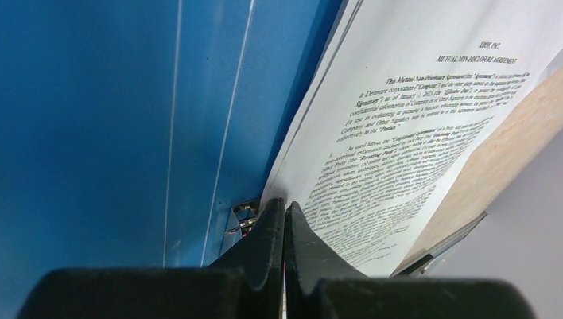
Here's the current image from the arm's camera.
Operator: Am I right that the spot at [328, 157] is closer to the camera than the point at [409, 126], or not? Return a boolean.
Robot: True
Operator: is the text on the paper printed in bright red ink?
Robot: no, the text on the paper is black.
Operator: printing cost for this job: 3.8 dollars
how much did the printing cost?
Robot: the printing cost 3.8 dollars.
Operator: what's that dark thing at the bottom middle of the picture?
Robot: that's the gripper, with its dark fingers pointing up into the view.
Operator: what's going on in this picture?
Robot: a dark gripper is right up close to a blue folder or binder with a printed white document lying next to its metal fastener.
